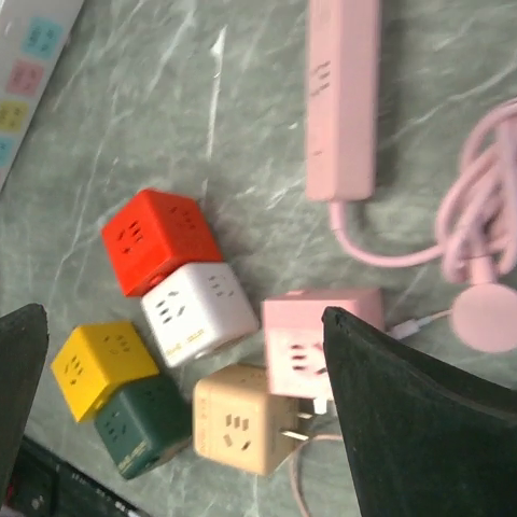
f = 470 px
- Taking the yellow cube near (102,360) as zero, is the gripper's sideways error toward the camera's right or left?
= right
- Measuring the yellow cube near (102,360)'s sideways offset from the gripper along the camera's left-to-right axis, is it negative or positive?
= negative
